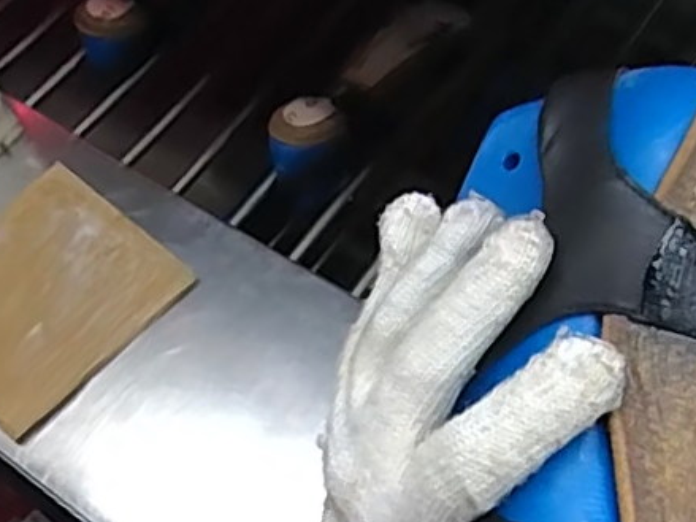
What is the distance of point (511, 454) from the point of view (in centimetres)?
21.8

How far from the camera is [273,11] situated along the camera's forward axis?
919 mm

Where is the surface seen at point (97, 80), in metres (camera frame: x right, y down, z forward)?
(-0.246, -0.178, 0.885)

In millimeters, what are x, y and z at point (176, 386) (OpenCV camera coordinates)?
(-124, 91, 649)

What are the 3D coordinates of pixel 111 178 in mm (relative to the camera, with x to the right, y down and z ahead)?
(-199, -69, 758)

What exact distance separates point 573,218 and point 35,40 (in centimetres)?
82.6

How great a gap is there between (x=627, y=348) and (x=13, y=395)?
1.763 ft

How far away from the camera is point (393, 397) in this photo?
0.25 m

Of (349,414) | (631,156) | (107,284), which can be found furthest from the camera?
(107,284)

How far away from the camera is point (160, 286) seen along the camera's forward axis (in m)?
0.69

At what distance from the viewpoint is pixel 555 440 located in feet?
0.71

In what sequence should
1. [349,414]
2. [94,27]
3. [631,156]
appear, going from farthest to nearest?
[94,27], [349,414], [631,156]

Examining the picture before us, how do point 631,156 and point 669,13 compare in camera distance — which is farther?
point 669,13

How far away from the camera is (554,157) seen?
0.857 ft

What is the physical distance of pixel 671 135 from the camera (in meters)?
0.23

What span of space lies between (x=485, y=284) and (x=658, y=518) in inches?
2.89

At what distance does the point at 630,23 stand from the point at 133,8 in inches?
19.41

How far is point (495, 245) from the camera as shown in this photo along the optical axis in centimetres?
24.2

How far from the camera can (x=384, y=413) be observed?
25.2 centimetres

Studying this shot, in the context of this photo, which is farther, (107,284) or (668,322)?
(107,284)

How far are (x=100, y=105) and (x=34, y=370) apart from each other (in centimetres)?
31.2

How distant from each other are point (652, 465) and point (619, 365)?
0.085 ft

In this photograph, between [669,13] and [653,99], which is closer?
[653,99]
